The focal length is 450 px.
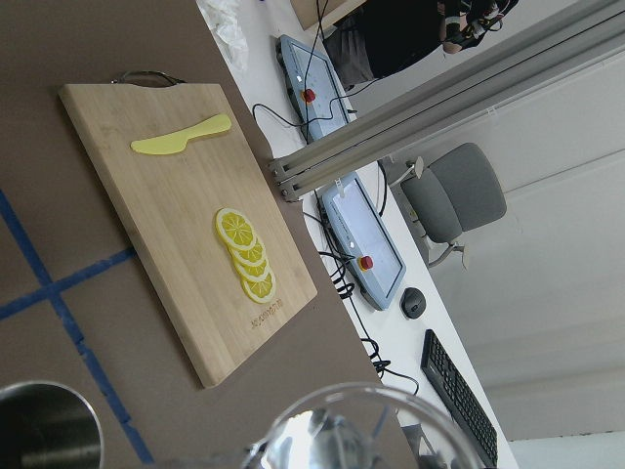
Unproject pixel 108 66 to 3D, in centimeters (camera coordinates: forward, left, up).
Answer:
(50.2, 22.8, 18.5)

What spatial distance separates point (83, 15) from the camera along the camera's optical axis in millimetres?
497

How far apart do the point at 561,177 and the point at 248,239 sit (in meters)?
2.18

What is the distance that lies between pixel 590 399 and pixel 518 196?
40.14 inches

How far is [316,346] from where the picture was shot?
639mm

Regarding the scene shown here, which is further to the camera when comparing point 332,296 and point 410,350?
point 410,350

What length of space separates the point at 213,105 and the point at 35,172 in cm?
26.0

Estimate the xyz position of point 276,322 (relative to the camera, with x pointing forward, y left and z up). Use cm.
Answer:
(56.1, 4.6, -11.2)

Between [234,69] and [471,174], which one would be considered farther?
[471,174]

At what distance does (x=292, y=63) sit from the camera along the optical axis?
41.33 inches

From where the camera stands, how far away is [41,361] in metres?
0.35

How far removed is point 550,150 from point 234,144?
209.6 centimetres

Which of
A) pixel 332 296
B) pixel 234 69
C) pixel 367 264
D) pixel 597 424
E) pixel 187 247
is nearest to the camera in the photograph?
pixel 187 247

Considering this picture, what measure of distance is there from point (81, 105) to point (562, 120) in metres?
2.29

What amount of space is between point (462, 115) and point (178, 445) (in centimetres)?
47.3

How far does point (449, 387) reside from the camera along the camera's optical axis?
3.910 ft

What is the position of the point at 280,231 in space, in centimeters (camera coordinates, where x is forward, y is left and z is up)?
(62.9, 4.6, 0.3)

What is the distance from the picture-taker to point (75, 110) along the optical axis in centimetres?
43.2

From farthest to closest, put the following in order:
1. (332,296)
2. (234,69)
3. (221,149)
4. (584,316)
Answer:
(584,316)
(234,69)
(332,296)
(221,149)

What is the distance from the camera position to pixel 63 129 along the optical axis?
0.43 metres

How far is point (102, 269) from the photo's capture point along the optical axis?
416mm

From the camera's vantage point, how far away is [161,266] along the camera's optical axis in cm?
45.0

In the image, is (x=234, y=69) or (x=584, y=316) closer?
(x=234, y=69)
